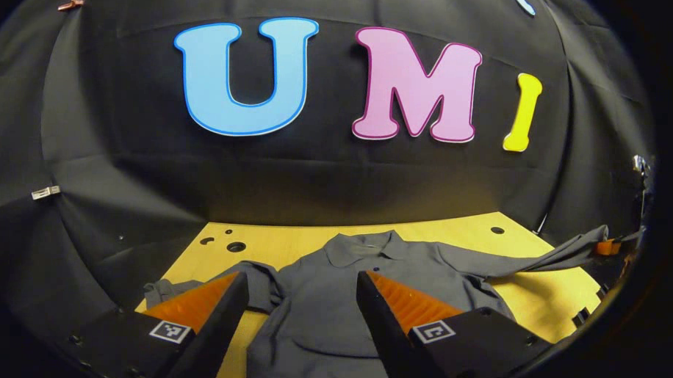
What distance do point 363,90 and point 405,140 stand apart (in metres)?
0.183

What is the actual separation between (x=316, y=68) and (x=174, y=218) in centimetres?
65.9

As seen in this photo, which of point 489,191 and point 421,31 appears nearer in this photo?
point 421,31

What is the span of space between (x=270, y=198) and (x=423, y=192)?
1.492 ft

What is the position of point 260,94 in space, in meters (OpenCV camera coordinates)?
(-0.168, -0.244, 0.473)

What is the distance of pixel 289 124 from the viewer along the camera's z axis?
1.729ft

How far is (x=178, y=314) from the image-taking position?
0.082 m

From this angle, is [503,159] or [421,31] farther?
[503,159]

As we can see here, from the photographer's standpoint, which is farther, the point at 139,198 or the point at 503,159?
the point at 503,159

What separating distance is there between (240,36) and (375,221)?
0.690 metres

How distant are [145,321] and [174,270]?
542 millimetres

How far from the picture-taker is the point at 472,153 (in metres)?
0.626

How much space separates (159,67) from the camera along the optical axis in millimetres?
384

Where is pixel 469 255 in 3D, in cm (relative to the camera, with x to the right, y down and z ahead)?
(36.5, 21.0, 54.6)

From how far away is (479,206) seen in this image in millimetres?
750

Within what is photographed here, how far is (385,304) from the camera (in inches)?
4.44

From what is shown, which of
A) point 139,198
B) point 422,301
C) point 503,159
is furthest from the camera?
point 503,159

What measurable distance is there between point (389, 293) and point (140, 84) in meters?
0.702

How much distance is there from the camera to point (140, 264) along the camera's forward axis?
0.532 metres

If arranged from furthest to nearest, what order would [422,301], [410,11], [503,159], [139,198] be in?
1. [503,159]
2. [139,198]
3. [410,11]
4. [422,301]

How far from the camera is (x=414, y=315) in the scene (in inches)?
3.83

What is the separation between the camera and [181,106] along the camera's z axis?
0.452 m

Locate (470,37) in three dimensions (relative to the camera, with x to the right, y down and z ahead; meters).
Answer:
(0.408, -0.465, 0.450)
